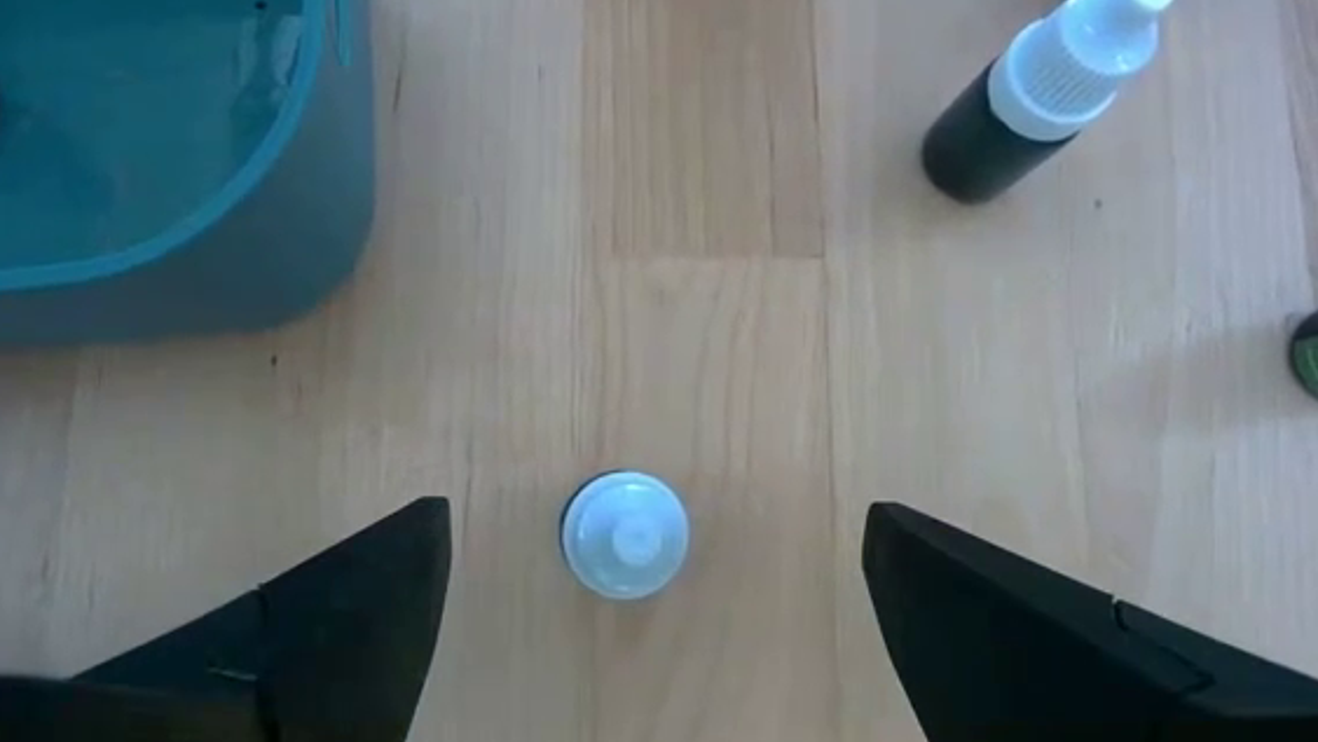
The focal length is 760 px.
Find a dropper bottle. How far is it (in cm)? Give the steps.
Pixel: (1042, 92)
Opposite edges: (1014, 42), (1091, 120)
Apparent size = √((1091 - 1014)² + (120 - 42)²) = 110 px
Actual size ≈ 1.7 cm
Distance from the camera = focal length × actual size / apparent size = 760 × 1.7 / 110 = 11.7 cm
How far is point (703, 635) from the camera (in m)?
0.135
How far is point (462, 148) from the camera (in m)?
0.147
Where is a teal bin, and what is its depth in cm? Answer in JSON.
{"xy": [148, 209], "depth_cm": 14.3}
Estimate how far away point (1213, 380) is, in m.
0.142
